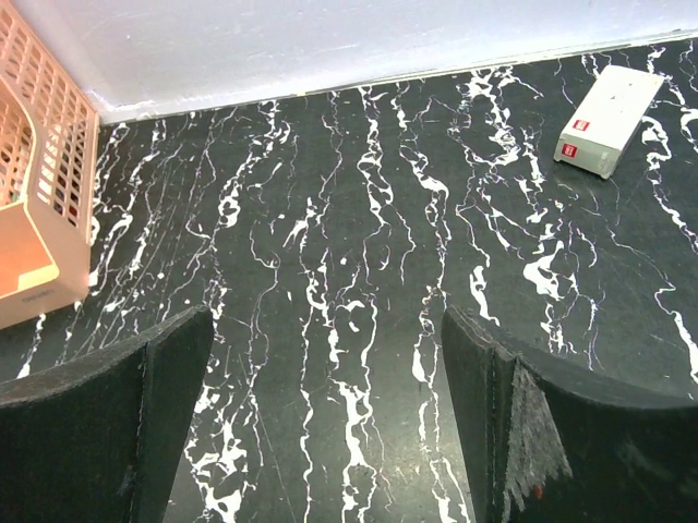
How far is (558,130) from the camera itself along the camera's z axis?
0.441 meters

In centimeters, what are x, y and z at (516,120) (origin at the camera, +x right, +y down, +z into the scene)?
(17.9, -15.6, 45.8)

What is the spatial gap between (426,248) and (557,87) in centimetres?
25.6

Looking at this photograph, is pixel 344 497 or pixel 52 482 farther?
pixel 344 497

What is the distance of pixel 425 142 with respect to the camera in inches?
18.28

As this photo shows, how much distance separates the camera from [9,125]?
0.538 m

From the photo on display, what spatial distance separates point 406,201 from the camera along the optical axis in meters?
0.428

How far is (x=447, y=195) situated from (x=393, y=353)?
17.0 centimetres

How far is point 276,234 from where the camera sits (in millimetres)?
434

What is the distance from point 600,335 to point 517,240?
0.339 feet

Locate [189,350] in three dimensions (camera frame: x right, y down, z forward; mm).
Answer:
(-48, 25, 127)

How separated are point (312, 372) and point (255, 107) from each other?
36.3cm

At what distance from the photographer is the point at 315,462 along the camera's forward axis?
0.315 m

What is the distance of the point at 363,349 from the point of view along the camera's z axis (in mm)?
354

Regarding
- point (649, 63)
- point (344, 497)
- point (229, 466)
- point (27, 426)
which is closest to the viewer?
point (27, 426)

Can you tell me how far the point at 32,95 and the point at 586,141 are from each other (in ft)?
1.878

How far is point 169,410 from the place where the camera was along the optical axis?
4.52 inches

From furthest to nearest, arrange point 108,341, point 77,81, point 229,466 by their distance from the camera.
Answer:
point 77,81
point 108,341
point 229,466

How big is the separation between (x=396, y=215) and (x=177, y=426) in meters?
0.328

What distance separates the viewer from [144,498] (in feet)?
0.334

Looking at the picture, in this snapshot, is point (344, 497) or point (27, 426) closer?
point (27, 426)

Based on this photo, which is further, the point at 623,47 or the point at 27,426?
the point at 623,47

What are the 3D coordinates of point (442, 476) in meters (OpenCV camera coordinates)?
(0.064, 0.146, 0.295)
